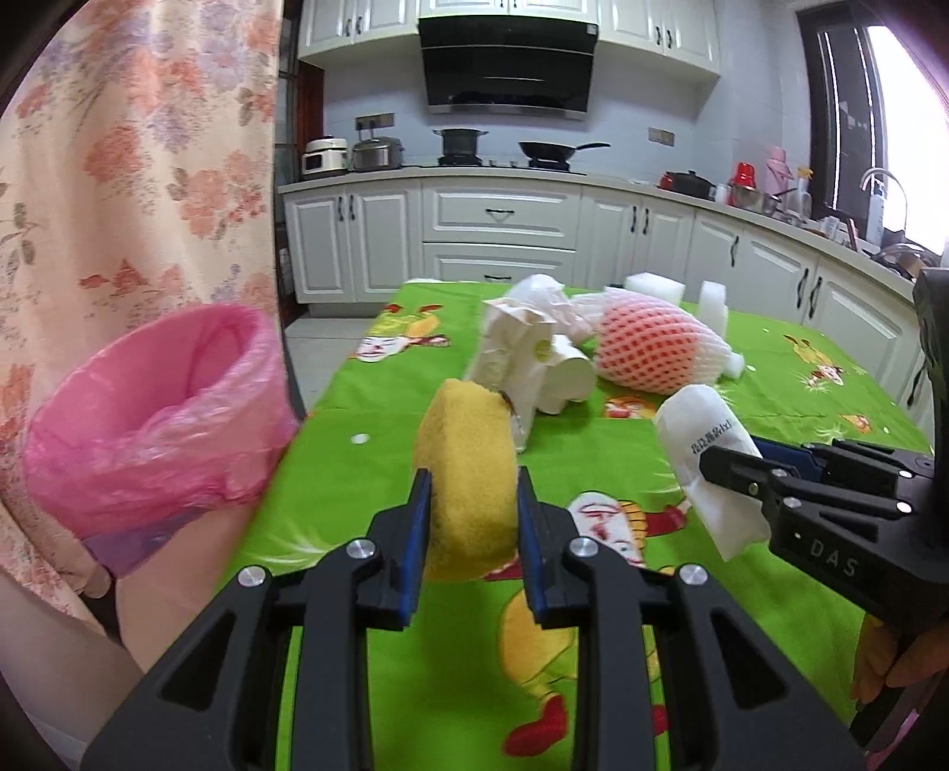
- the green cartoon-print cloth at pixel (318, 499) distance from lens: 20.1cm
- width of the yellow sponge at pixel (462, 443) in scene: 2.5cm
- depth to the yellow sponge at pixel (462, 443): 11.3cm
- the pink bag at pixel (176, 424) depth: 13.2cm
